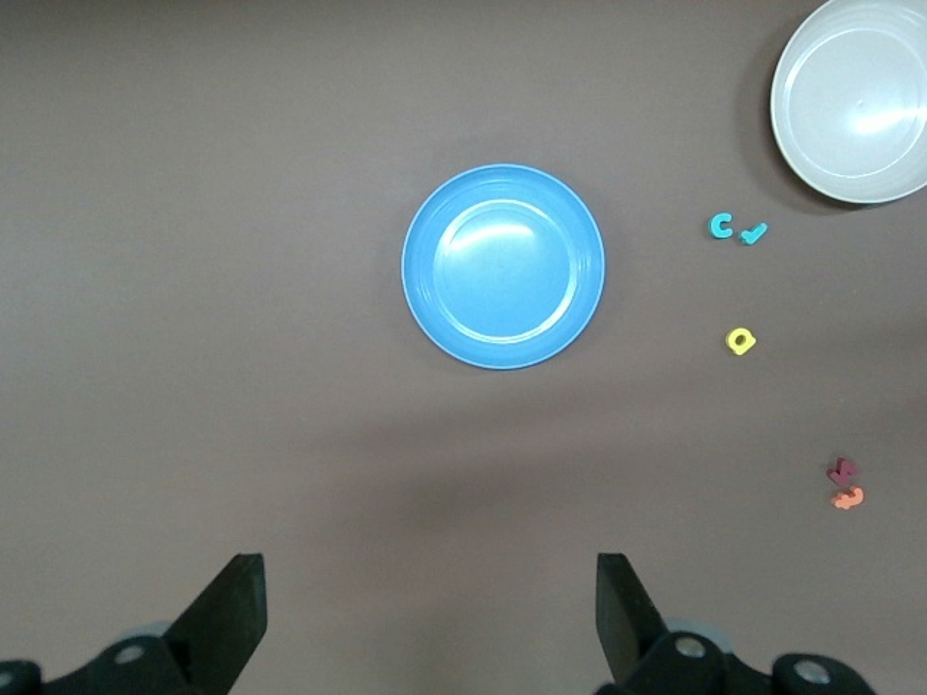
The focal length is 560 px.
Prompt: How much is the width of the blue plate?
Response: 19.7 cm

